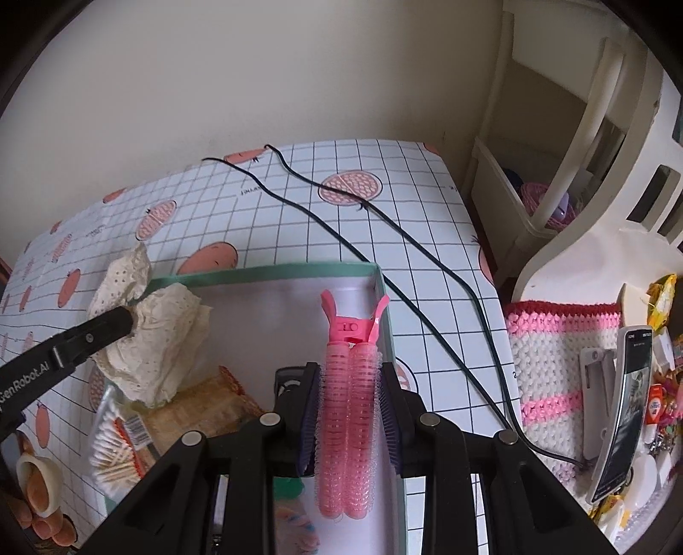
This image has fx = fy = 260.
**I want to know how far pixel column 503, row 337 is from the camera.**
Around 186 mm

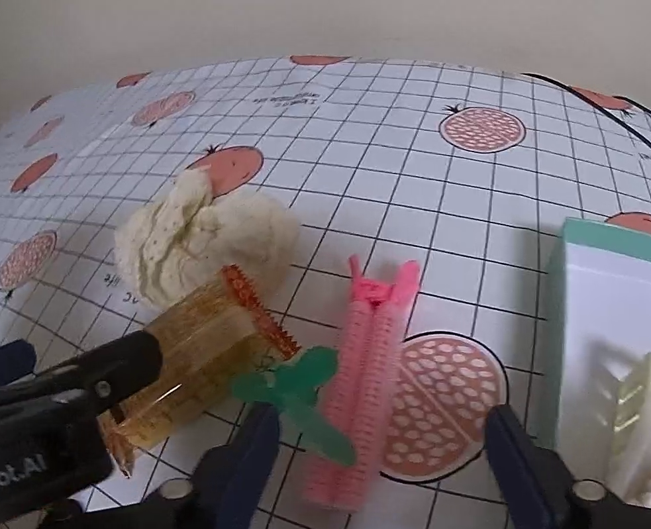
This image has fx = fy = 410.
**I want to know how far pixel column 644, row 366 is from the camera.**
Around 113 mm

